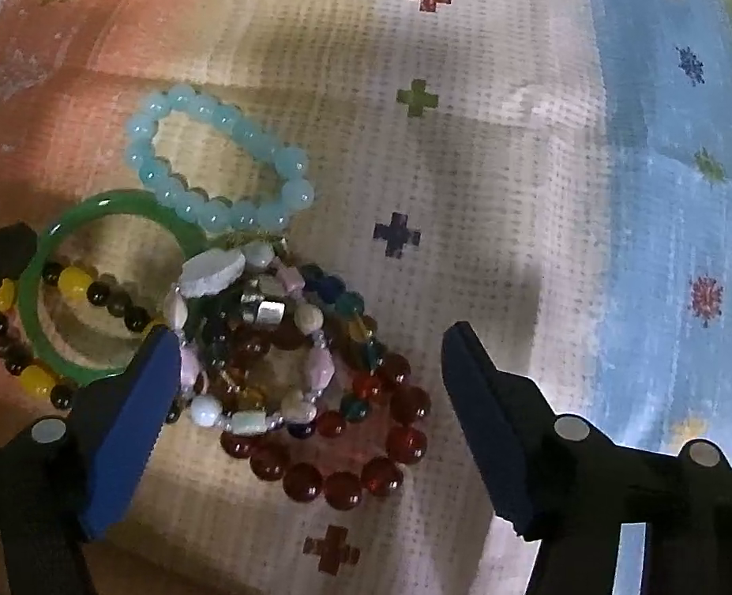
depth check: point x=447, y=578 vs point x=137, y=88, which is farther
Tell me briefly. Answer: Point x=137, y=88 sits farther back.
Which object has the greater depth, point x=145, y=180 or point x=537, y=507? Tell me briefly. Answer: Probably point x=145, y=180.
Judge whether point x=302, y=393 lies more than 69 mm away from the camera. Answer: Yes
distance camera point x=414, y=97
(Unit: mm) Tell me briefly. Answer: 176 mm or so.
